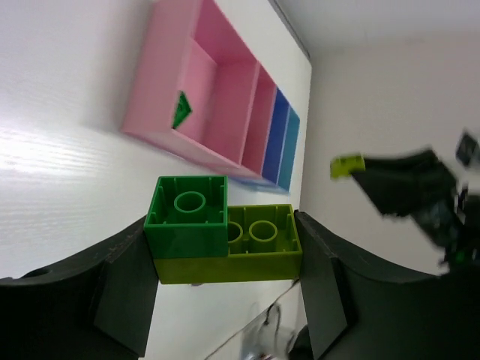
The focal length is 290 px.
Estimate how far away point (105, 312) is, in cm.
8.1
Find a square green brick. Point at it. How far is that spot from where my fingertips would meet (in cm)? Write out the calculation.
Where the fingertips would meet: at (229, 216), depth ≈ 14.9 cm
Square green brick: at (185, 221), depth ≈ 12.2 cm
Ahead = object depth - fingertip depth = 12.2 - 14.9 = -2.7 cm
Right of the fingertips ≈ -1.7 cm
Down from the fingertips ≈ -0.1 cm
Distance = √(ahead² + right² + down²) = √((-2.7)² + (-1.7)² + (-0.1)²) = 3.2 cm
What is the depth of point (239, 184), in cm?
56.4
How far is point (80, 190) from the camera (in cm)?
28.3
